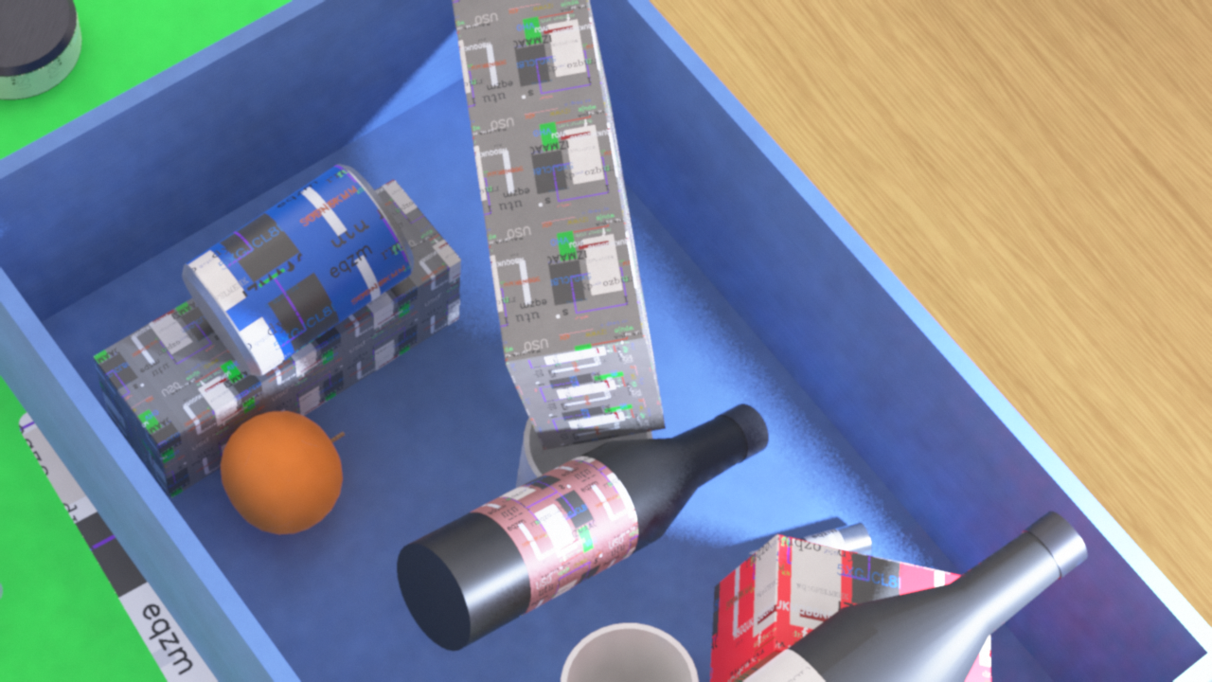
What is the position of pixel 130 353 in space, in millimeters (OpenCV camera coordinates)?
(-268, 7, 1232)

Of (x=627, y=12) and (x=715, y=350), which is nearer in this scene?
(x=627, y=12)

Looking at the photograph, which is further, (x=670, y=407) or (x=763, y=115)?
(x=763, y=115)

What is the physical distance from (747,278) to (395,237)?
23.9 cm

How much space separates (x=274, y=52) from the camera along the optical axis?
1246 mm

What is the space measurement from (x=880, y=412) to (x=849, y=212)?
39.87 inches

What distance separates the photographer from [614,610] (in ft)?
4.158

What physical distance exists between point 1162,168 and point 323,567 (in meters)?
1.347

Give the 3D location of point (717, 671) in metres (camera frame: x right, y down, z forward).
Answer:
(0.059, 0.176, 1.165)

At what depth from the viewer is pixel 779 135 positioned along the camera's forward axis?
2.301 m

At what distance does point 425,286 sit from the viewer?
127.4 centimetres

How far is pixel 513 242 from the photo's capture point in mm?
1092

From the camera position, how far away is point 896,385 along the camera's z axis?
1.238 metres

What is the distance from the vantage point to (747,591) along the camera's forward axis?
1.151 m

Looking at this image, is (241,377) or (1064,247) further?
(1064,247)

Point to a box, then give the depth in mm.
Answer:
(558, 220), 1094 mm

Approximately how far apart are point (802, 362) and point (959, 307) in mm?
938

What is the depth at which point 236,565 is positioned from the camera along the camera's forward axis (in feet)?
4.124
